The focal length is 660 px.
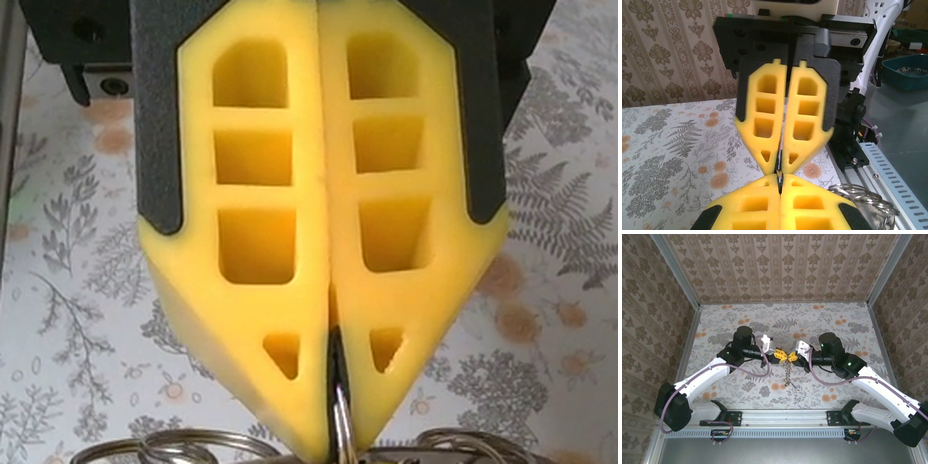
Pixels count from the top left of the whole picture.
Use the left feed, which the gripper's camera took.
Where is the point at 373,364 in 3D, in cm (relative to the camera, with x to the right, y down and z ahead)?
(0.9, 1.8, 8.7)

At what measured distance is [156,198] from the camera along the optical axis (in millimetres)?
88

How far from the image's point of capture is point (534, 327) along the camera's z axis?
0.42 metres

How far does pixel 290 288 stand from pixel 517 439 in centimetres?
32.8

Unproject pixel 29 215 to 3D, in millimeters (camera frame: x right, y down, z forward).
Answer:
(-193, -11, 466)

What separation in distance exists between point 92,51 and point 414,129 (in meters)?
0.07

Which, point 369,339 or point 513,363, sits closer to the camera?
point 369,339

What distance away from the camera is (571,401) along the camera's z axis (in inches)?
15.22

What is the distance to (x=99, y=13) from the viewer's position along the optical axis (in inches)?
4.85

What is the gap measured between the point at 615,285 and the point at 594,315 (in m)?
0.03

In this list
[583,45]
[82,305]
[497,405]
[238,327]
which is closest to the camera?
[238,327]

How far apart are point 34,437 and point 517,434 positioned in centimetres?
26.9

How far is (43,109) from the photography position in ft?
1.77

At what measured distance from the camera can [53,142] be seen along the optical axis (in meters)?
0.52

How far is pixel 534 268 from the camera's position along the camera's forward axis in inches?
17.82

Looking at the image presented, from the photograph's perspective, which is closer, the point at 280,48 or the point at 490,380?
the point at 280,48

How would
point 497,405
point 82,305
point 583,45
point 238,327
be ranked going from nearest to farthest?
point 238,327 < point 497,405 < point 82,305 < point 583,45

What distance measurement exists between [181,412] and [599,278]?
0.29 metres

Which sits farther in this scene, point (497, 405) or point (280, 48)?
point (497, 405)

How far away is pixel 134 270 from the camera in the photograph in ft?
1.44

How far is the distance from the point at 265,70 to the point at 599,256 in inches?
16.76

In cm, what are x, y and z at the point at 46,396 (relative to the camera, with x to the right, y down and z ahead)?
(-14.8, 9.4, 37.8)

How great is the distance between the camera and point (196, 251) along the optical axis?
0.287ft
